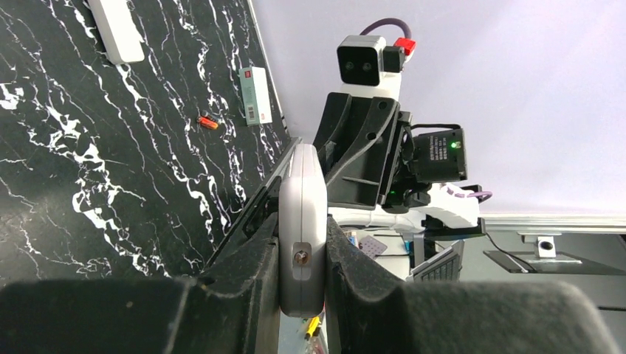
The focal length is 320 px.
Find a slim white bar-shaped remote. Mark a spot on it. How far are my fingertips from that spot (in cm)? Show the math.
Where the fingertips would meet: pixel (302, 218), depth ~ 14.9 cm
Slim white bar-shaped remote: pixel (118, 46), depth ~ 35.7 cm
Ahead = object depth - fingertip depth = 35.7 - 14.9 = 20.8 cm
Right of the fingertips ~ -21.1 cm
Down from the fingertips ~ -16.9 cm
Total distance = sqrt(ahead**2 + right**2 + down**2) = sqrt(20.8**2 + (-21.1)**2 + (-16.9)**2) = 34.1 cm
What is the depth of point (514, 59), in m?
0.663
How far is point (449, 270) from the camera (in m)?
0.931
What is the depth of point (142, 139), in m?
0.408
